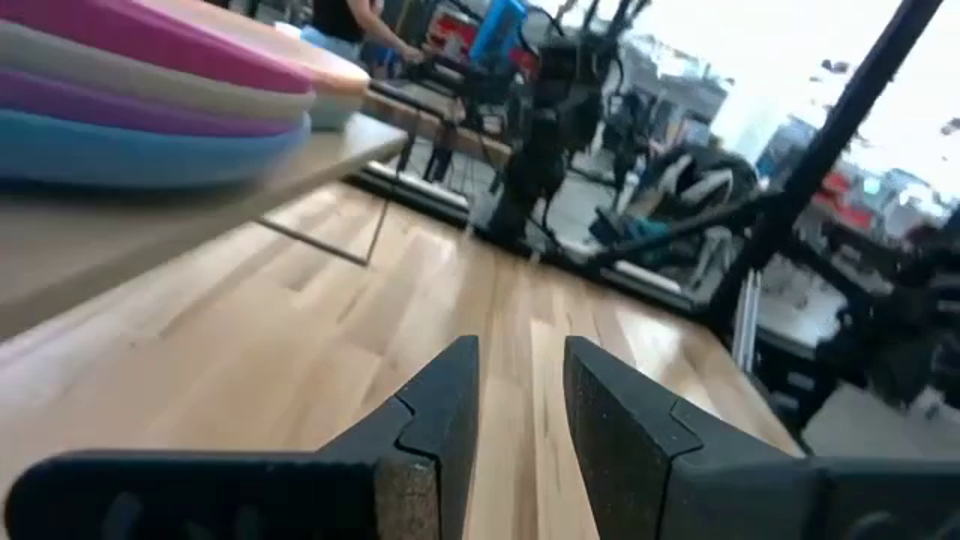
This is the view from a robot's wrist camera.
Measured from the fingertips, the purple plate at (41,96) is 13.9 centimetres away.
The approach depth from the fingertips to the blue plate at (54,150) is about 3.8 centimetres.
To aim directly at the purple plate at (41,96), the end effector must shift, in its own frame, up.
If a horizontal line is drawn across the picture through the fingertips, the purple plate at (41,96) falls above it.
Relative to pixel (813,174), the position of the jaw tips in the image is lower.
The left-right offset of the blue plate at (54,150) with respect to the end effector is 12.8 centimetres to the left.
